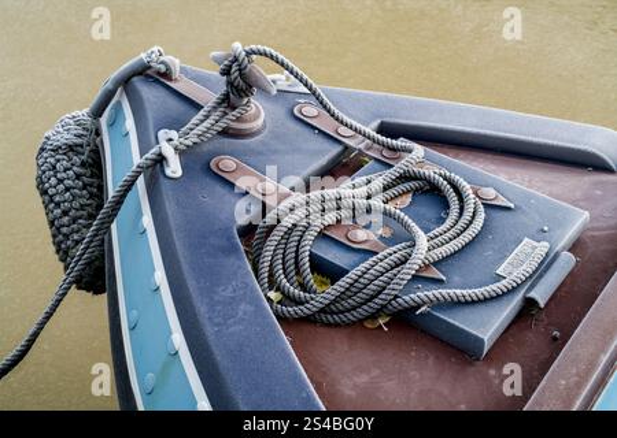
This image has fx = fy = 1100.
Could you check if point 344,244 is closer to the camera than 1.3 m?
no
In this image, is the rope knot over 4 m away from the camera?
no
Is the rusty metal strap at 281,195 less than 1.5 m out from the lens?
no
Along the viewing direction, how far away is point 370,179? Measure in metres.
roughly 2.04 m
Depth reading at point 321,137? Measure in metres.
roughly 2.16 m
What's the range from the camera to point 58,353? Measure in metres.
roughly 2.57 m
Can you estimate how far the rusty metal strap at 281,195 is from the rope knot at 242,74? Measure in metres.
roughly 0.24 m
